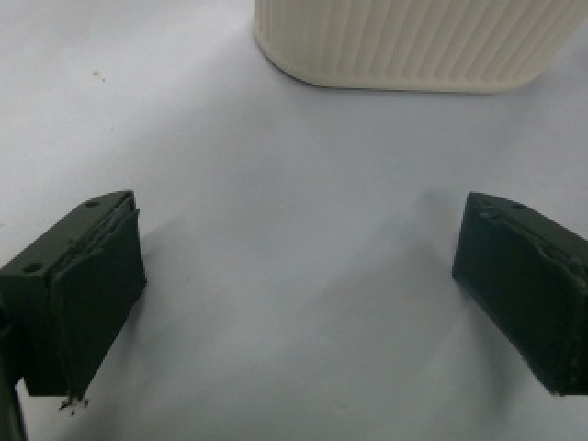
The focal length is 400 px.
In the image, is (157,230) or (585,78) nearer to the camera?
(157,230)

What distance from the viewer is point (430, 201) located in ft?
0.366

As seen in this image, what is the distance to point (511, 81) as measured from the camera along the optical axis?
0.413ft

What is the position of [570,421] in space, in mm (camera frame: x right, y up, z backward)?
(60, -44, -90)

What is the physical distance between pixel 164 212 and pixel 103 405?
0.048m

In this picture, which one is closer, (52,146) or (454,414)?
(454,414)

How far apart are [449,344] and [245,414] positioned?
0.050 m

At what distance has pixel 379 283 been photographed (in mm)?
101

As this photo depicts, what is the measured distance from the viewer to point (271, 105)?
122mm

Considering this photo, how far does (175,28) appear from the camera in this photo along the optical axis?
0.134 m

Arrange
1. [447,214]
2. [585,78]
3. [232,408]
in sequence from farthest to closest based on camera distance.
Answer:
[585,78] > [447,214] > [232,408]

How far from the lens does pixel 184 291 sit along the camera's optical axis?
9.6cm

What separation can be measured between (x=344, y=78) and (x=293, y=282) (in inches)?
2.53

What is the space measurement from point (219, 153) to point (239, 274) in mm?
37

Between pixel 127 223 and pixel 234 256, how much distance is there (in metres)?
0.030

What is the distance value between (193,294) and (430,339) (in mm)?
58

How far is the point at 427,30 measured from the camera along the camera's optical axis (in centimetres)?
10.8

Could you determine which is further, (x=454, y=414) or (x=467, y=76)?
(x=467, y=76)

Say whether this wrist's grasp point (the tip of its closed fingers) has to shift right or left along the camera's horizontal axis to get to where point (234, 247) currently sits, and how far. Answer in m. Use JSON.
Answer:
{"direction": "left", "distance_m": 0.020}

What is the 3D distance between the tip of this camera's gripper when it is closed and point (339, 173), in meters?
0.021

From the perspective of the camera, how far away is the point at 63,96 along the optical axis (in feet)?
0.390

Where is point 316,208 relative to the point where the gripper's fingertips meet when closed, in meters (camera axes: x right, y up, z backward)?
(0.002, 0.010, 0.005)

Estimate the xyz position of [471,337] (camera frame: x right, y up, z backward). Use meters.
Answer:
(0.042, -0.028, -0.097)

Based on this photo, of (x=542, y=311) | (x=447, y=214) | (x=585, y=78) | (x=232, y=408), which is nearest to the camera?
(x=542, y=311)

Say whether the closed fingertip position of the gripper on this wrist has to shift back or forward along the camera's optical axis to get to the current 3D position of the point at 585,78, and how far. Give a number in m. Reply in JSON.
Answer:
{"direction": "forward", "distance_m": 0.022}

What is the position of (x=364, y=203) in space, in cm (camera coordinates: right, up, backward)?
(1.9, 0.5, -11.0)

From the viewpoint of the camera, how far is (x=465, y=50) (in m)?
0.114
